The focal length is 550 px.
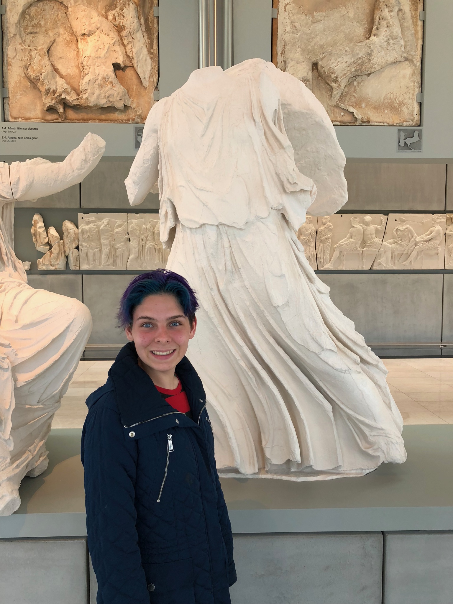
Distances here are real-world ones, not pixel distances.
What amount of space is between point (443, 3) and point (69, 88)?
4.87 m

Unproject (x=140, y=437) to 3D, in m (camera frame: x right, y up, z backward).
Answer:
(-0.22, -0.34, -1.39)

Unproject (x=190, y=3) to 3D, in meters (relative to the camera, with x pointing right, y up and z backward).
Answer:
(-0.44, 3.67, -6.70)

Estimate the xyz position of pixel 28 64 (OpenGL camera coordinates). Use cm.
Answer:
(-248, 298, -684)

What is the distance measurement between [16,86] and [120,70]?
4.29 feet

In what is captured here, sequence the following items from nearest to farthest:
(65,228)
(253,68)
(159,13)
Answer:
(253,68), (159,13), (65,228)

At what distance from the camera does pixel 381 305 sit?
905 cm

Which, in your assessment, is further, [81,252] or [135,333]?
[81,252]

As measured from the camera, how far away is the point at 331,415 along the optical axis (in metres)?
2.66

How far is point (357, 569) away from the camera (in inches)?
91.4

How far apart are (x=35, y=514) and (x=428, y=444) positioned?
7.32ft

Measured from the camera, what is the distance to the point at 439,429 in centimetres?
352

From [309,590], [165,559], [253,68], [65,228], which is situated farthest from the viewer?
[65,228]

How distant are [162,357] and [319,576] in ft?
4.62

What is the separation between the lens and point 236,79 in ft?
8.93

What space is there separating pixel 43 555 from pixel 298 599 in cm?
109

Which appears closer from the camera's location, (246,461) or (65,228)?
(246,461)

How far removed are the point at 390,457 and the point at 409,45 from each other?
6.25 m

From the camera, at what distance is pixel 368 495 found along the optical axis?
2475mm

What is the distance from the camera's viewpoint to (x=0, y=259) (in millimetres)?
2916

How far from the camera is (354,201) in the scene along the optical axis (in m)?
9.09

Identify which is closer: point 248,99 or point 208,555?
point 208,555

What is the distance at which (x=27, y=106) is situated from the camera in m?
6.84
